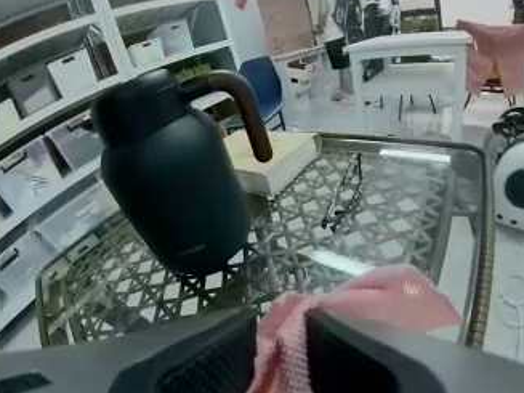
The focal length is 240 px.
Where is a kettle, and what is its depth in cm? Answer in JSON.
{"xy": [167, 169], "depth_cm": 20.1}
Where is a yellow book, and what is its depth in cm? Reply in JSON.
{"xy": [292, 149], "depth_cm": 40.2}
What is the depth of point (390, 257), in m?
0.244
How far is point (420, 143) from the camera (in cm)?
40.0
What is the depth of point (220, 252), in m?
0.257
